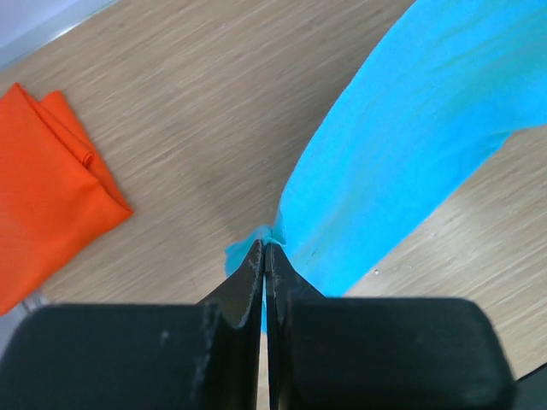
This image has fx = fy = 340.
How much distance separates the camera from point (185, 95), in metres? 0.440 metres
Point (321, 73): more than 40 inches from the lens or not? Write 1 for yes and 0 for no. 0
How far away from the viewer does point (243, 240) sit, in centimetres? 43.6 centimetres
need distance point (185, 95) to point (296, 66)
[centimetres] 15.0 centimetres
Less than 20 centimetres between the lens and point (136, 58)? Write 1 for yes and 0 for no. 0
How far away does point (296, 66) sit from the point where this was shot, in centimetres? 43.9 centimetres
